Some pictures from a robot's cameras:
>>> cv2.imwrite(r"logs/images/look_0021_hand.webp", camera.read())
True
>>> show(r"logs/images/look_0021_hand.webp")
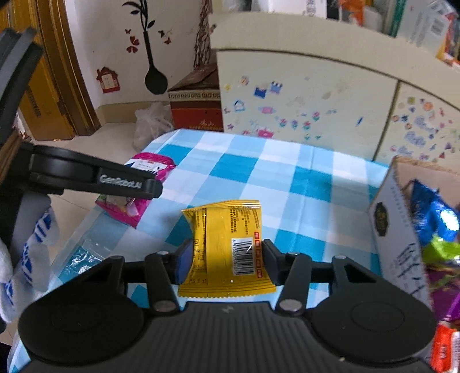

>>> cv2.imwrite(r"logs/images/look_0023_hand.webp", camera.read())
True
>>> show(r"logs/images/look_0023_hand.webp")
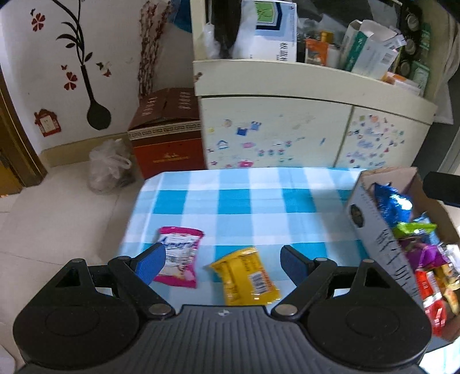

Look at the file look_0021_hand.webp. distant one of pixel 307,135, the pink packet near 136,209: Pixel 307,135.
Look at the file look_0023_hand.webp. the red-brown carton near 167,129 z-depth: 529 mm.
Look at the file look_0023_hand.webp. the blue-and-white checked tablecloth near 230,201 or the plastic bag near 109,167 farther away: The plastic bag.
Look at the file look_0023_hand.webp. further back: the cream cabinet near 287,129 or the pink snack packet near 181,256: The cream cabinet.
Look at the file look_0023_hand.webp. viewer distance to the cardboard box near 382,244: 231 mm.
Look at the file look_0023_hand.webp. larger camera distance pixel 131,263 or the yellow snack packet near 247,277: The yellow snack packet near 247,277.
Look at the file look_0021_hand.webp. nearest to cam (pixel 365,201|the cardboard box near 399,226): The cardboard box near 399,226.
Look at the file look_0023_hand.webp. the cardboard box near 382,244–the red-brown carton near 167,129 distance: 533 mm.
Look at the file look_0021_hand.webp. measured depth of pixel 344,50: 199 mm.
